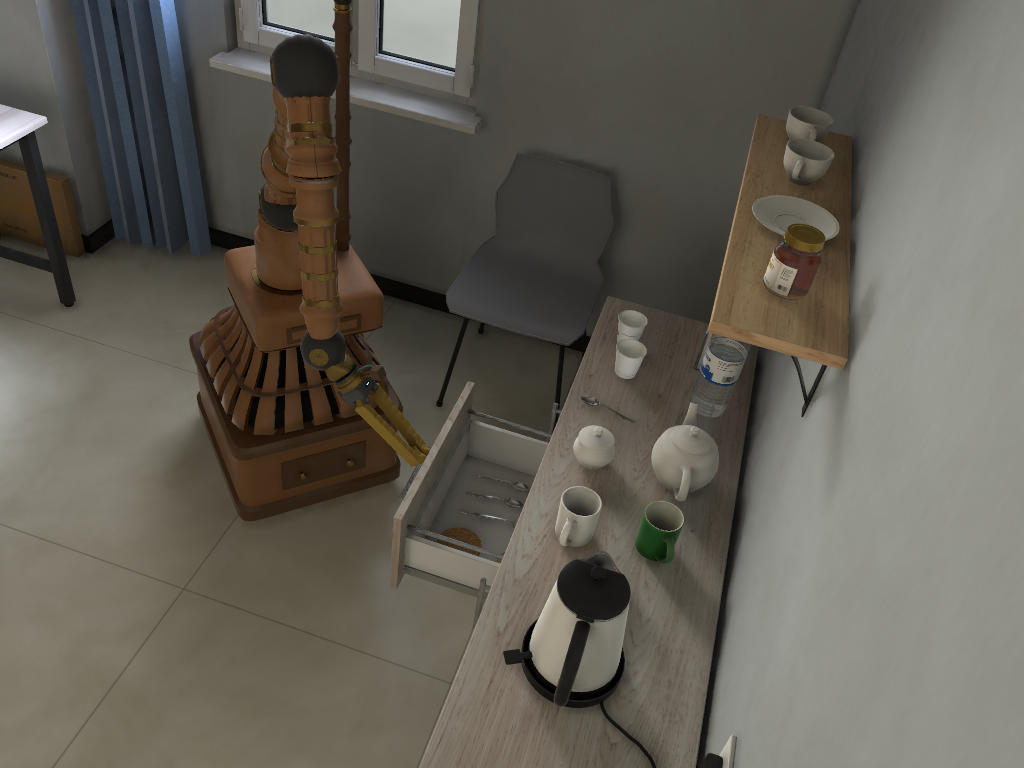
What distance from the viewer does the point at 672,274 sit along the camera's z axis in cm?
318.0

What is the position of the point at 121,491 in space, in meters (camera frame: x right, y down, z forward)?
(-1.195, 0.329, 2.705)

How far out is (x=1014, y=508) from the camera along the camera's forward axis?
61.0cm

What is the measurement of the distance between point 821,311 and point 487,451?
3.378 ft

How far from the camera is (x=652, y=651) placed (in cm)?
158.6

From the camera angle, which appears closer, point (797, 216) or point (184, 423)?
point (797, 216)

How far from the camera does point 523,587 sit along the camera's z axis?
165.5cm

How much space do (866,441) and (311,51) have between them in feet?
3.805

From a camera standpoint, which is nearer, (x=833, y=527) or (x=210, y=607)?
(x=833, y=527)

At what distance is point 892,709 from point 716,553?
3.488ft

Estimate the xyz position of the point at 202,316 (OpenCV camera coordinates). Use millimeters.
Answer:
(-1183, -258, 3376)

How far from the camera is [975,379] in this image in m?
0.754

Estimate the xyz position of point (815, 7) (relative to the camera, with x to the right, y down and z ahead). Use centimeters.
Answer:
(86.4, -107.2, 251.6)

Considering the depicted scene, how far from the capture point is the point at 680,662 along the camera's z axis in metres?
1.576

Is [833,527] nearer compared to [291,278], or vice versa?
[833,527]

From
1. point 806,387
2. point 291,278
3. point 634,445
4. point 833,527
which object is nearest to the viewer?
point 833,527

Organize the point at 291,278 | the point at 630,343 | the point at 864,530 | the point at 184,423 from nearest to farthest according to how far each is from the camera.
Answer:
the point at 864,530
the point at 630,343
the point at 291,278
the point at 184,423

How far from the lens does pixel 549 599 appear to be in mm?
1443

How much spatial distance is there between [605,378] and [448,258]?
144.9 centimetres

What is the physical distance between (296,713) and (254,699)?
0.116 m

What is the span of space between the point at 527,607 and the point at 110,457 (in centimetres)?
176.3

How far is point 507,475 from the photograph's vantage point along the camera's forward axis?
217.0 cm

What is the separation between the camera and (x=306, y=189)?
1.656 m
